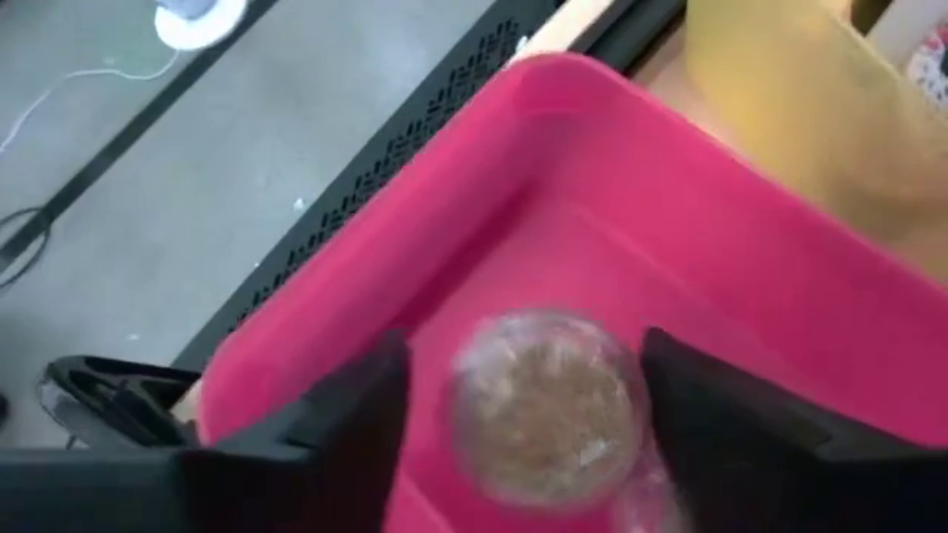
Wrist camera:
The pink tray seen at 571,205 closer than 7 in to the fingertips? yes
